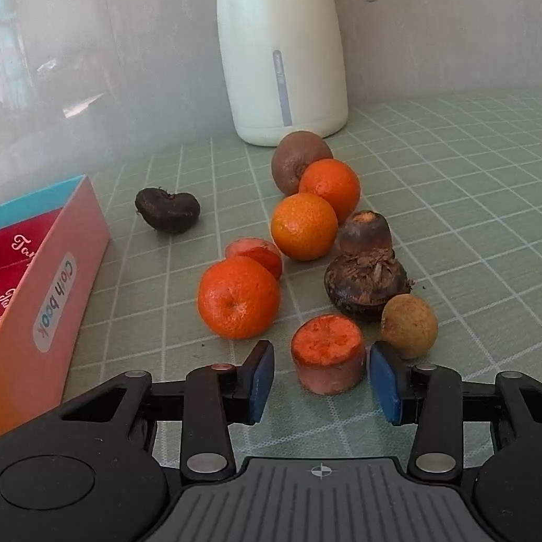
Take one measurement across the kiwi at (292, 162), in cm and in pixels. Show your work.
Real size ≈ 4.7 cm
Edges: (274, 180), (319, 136)
Size in the image = √((319 - 274)² + (180 - 136)²) = 63 px
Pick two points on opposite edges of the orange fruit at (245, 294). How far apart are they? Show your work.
Real size ≈ 3.8 cm
Edges: (200, 314), (276, 282)
Size in the image = √((276 - 200)² + (314 - 282)²) = 82 px
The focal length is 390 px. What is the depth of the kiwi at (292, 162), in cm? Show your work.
Depth = focal length × real size / size in the image = 390 × 4.7 / 63 = 29.1 cm
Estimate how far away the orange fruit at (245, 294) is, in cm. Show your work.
Depth = focal length × real size / size in the image = 390 × 3.8 / 82 = 18.1 cm
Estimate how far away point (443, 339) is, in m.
0.17
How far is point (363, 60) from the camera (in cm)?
46.3
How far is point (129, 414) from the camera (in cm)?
7.3
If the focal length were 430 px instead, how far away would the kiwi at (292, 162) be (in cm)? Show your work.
Depth = focal length × real size / size in the image = 430 × 4.7 / 63 = 32.1 cm
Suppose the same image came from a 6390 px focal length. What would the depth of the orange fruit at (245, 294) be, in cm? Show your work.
Depth = focal length × real size / size in the image = 6390 × 3.8 / 82 = 296.1 cm
